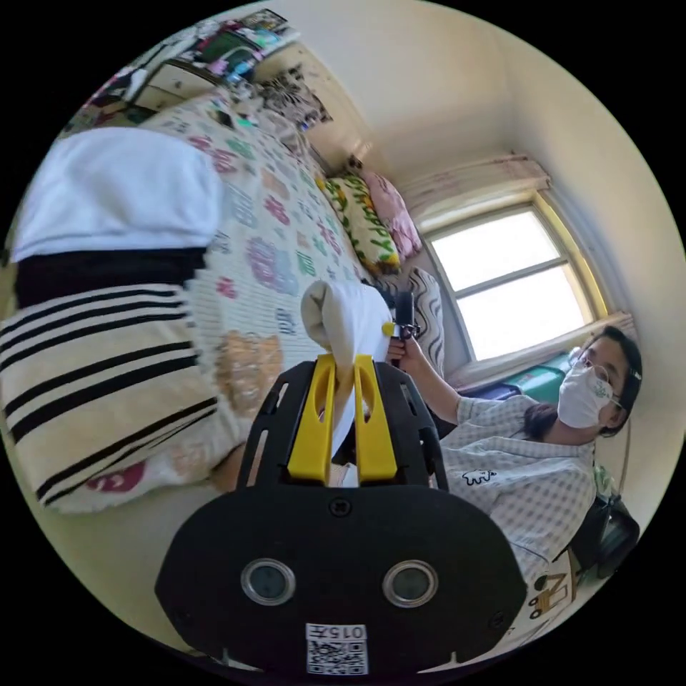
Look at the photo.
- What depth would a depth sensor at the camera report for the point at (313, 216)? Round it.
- I'd say 0.85 metres.
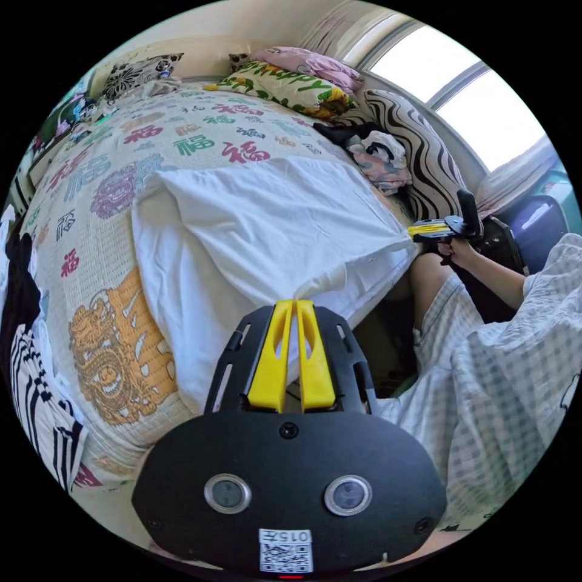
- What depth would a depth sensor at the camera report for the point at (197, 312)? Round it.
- I'd say 0.19 metres.
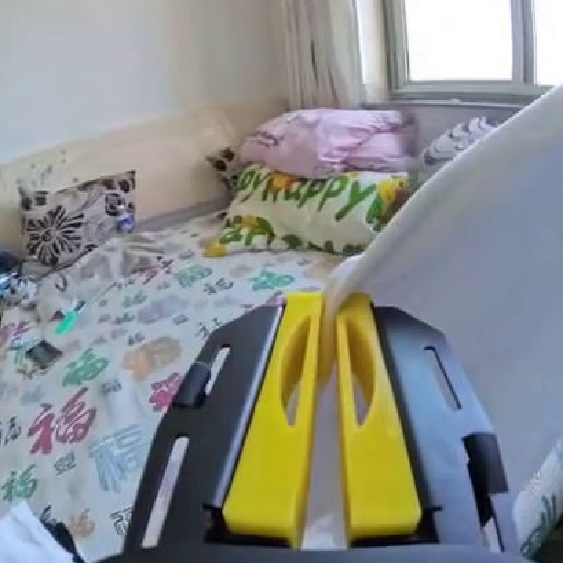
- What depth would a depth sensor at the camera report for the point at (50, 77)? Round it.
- I'd say 1.77 metres.
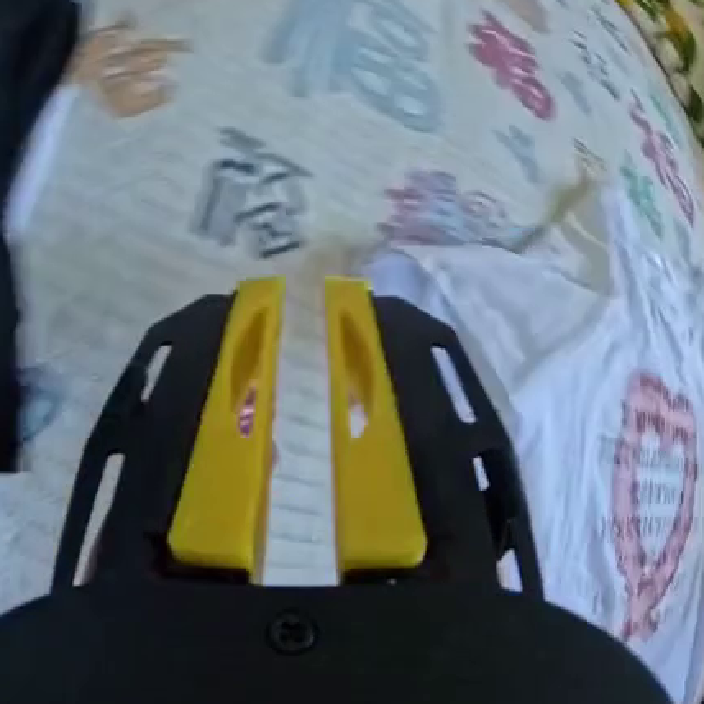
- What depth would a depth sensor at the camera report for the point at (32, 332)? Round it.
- I'd say 0.16 metres.
